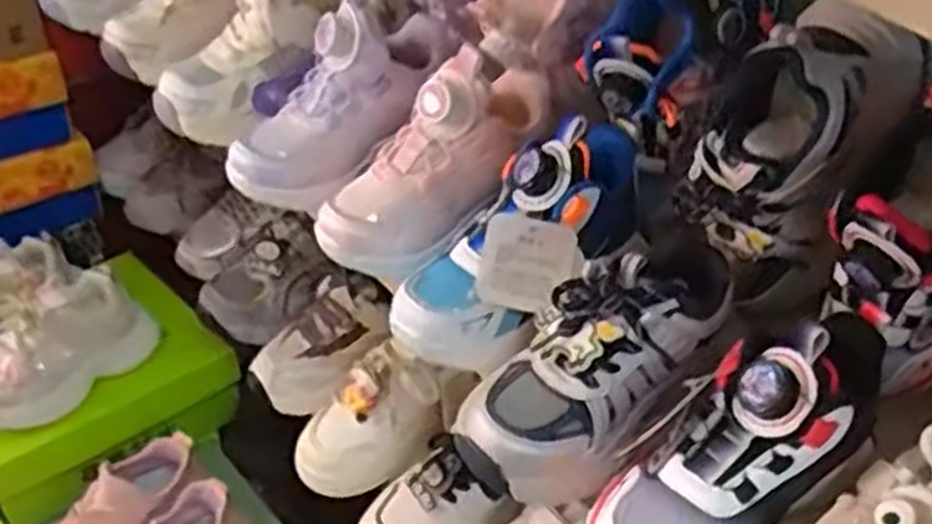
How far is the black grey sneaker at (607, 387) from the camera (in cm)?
48.0
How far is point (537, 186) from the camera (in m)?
0.514
